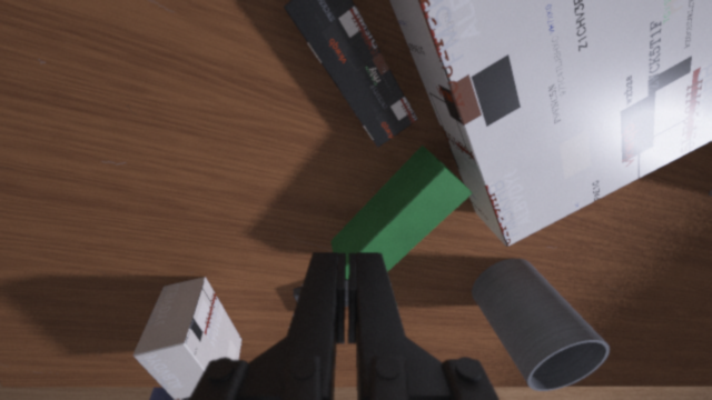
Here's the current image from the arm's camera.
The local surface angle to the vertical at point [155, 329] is 0 degrees.
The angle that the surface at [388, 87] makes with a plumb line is 90 degrees.
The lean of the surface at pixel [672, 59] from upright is 90 degrees.
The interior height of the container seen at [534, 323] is 87 millimetres.
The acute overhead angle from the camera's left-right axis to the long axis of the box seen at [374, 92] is 57 degrees.
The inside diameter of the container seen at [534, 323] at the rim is 63 millimetres.
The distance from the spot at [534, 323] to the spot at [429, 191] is 152 millimetres.
